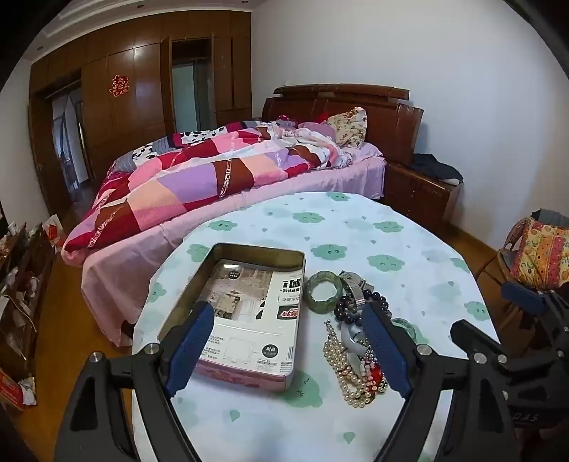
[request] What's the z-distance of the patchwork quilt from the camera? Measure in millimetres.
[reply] 792
